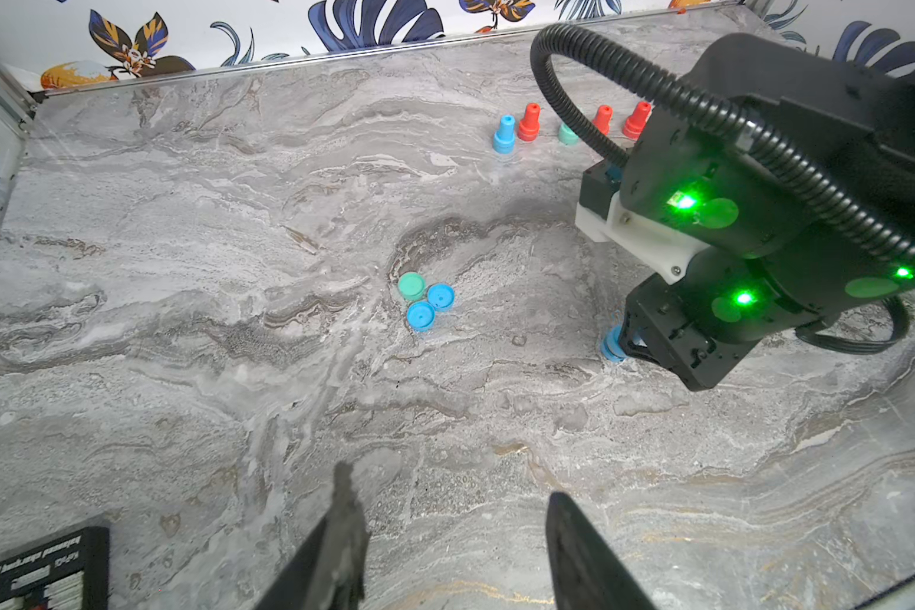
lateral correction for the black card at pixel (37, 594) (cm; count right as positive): -26.1
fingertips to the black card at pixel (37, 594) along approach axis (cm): 7.9
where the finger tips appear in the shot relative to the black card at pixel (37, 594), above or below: above
